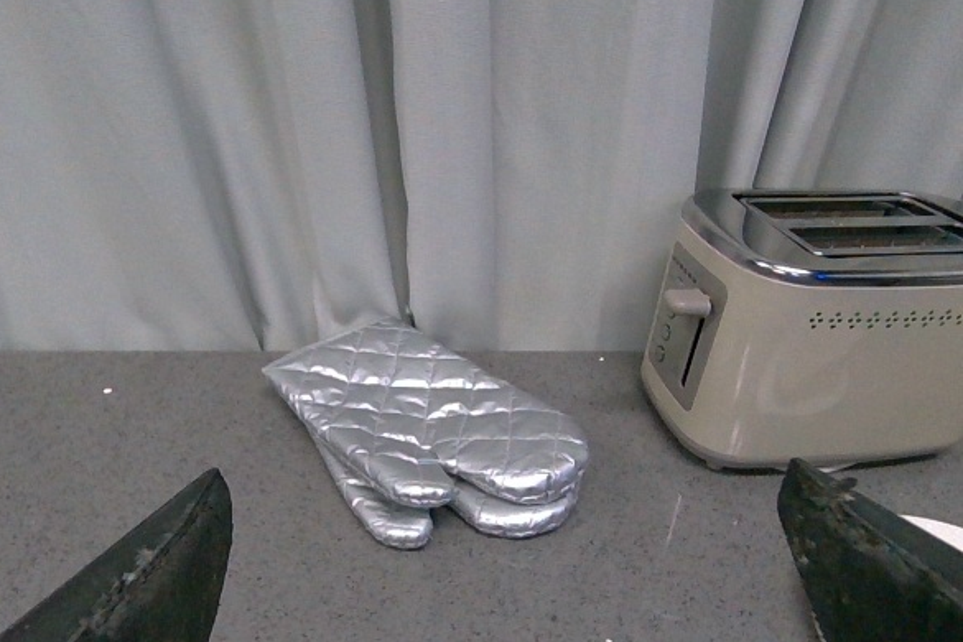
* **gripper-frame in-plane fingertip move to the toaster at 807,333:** 24.3 centimeters to the right, then 13.7 centimeters down
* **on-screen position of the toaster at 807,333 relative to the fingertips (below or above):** above
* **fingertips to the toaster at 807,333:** 42.0 centimeters
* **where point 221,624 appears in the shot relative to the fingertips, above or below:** below
